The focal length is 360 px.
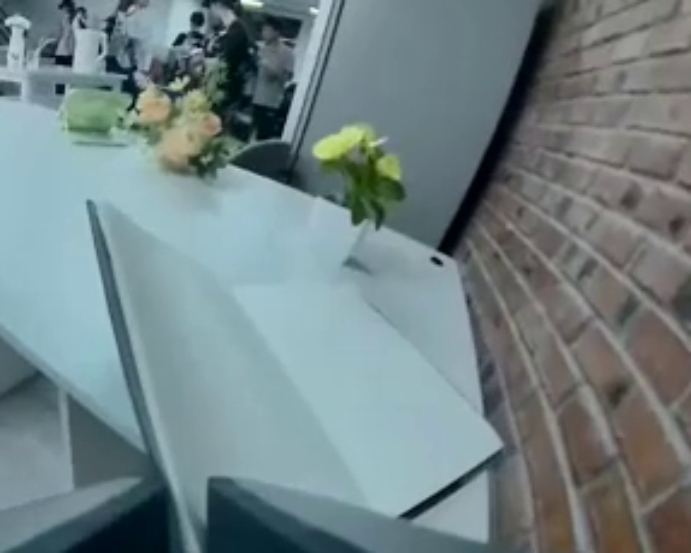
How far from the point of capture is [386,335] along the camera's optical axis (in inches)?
13.58

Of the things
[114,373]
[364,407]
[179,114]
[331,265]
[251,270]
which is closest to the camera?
[114,373]

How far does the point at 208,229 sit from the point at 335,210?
0.498 feet

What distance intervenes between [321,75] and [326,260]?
759 millimetres

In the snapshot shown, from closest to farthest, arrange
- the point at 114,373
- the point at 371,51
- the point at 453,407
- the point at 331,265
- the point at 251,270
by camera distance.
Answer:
1. the point at 114,373
2. the point at 453,407
3. the point at 251,270
4. the point at 331,265
5. the point at 371,51

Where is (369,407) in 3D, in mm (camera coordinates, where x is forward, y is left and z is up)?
(249, -19, -87)

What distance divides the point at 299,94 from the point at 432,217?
513 millimetres

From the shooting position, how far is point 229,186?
1.916 feet

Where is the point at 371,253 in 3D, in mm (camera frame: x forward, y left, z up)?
(548, -38, 32)

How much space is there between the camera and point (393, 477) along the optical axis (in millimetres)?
205

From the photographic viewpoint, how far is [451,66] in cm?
95.9

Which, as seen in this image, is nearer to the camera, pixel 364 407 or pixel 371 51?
pixel 364 407

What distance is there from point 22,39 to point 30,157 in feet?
6.46

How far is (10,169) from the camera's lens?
1.151 ft

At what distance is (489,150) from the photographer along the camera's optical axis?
1244mm

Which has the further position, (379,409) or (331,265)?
(331,265)

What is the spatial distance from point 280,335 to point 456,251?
101.6cm

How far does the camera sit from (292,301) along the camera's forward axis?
1.062ft

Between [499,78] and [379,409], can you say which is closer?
[379,409]

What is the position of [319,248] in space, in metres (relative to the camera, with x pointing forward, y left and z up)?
(0.464, 0.032, 0.034)

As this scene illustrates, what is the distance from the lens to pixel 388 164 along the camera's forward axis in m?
0.43

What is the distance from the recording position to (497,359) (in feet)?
2.19
